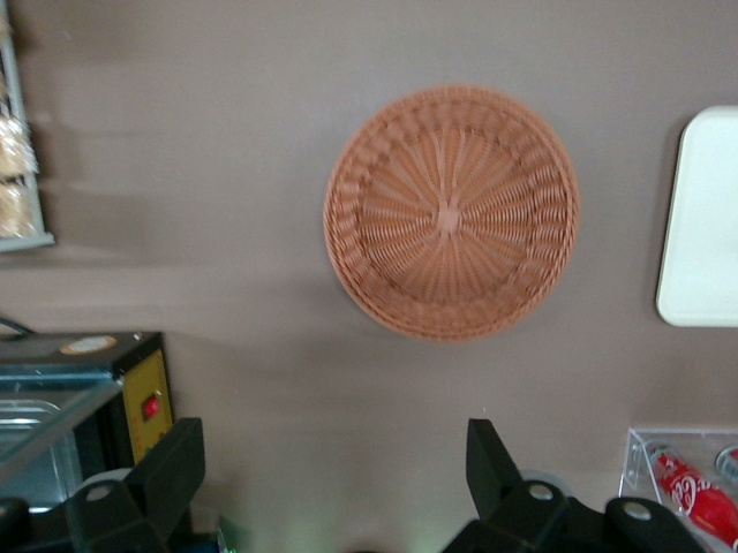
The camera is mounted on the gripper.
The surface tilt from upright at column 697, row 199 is 89 deg.
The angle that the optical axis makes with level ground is 79 deg.
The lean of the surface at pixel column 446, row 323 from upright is 34 deg.
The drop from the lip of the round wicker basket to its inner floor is 5.0 cm.
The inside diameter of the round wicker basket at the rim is 27.4 cm.
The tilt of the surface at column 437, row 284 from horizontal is 6 deg.
